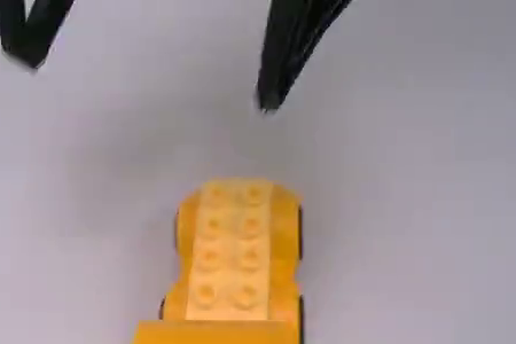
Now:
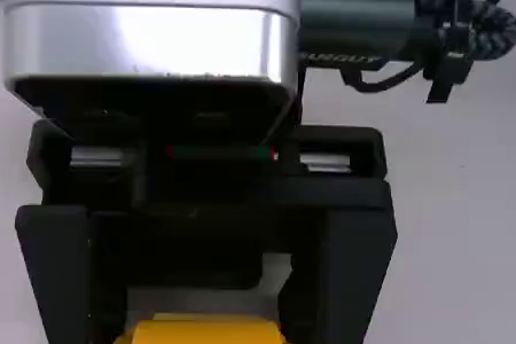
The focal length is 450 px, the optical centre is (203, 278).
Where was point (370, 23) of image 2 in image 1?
moved
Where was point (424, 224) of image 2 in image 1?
[427, 103]
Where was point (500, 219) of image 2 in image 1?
[496, 92]
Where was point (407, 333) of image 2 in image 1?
[399, 183]
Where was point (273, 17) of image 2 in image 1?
out of view
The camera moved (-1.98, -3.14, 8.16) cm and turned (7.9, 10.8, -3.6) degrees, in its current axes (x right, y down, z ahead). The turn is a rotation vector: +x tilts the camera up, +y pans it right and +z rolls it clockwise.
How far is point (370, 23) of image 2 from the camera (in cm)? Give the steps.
Same point in image 1: it moved, so can't triangulate
Estimated depth ≈ 7.5 cm
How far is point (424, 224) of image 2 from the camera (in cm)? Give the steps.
Same point in image 1: (427, 103)
Lens distortion: small
Without the rotation = (427, 103) rotated by (-7.9, -10.8, 3.6) degrees = (330, 191)
Shift in x = 330 − 424 = -94 px
Pixels from centre = 330 − 203 = 127 px
Depth = (focal length × move right − pixels from centre × move ahead) ÷ shift = (450 × (-1.98) − 127 × 8.16) ÷ (-94) = (-891 − 1036.32) ÷ (-94) = -1927.32 ÷ (-94) = 20.5 cm
